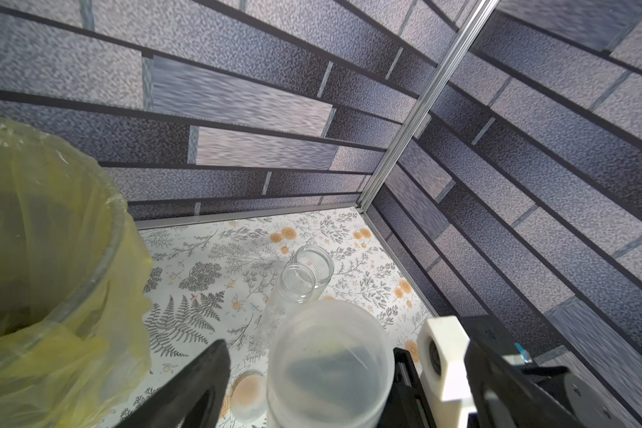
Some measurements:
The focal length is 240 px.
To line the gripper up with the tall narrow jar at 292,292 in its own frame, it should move 7 cm to the left and 15 cm down.
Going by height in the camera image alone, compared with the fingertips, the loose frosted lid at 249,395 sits lower.
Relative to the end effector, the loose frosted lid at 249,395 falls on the left.
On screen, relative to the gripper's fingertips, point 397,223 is higher.
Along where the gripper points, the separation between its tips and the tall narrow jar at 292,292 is 18 cm.
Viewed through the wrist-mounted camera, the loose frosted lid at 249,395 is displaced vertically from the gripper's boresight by 31 cm down.
